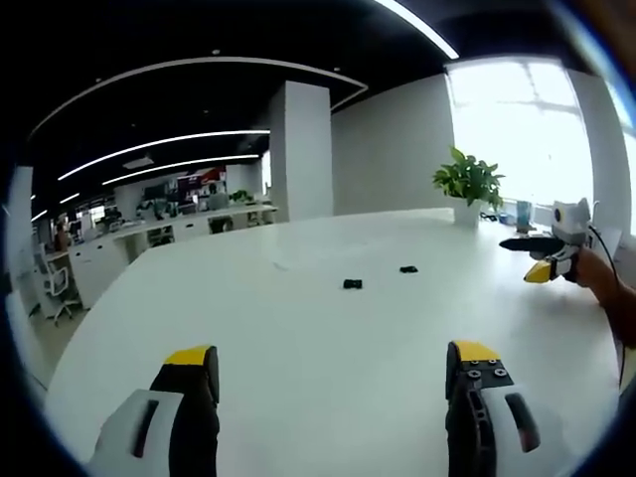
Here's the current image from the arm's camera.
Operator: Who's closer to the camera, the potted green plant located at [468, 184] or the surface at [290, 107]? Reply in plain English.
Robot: Pretty sure it's the potted green plant located at [468, 184].
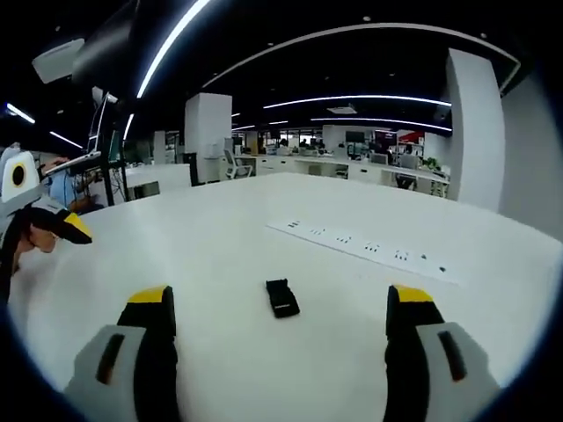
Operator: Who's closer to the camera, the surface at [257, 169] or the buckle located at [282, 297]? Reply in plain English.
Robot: Pretty sure it's the buckle located at [282, 297].
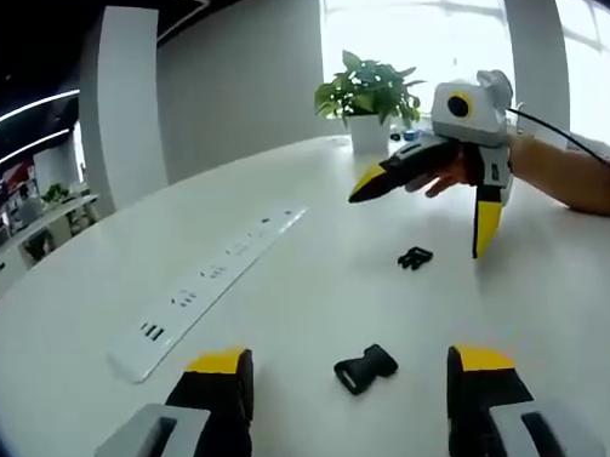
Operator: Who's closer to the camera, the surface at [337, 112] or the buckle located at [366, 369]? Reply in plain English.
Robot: Pretty sure it's the buckle located at [366, 369].
